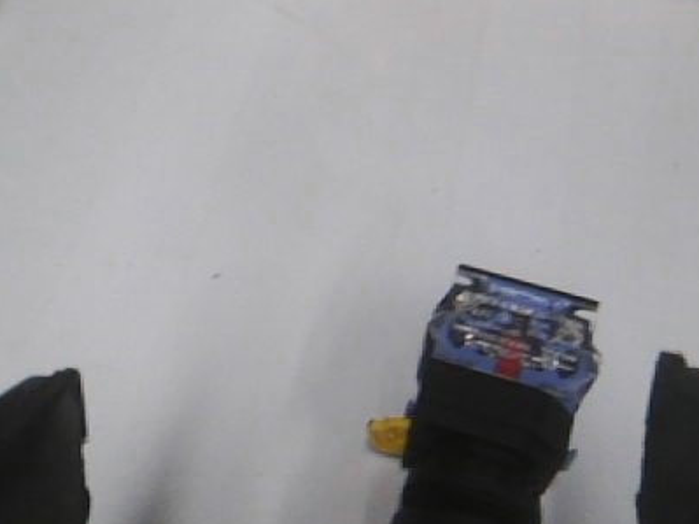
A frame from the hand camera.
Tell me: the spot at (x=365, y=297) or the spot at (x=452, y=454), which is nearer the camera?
spot at (x=452, y=454)
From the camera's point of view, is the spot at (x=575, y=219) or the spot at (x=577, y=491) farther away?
spot at (x=575, y=219)
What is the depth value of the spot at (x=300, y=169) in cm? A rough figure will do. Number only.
24
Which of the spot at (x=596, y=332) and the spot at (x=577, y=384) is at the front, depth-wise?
spot at (x=577, y=384)
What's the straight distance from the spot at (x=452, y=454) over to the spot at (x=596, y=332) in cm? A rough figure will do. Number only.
7
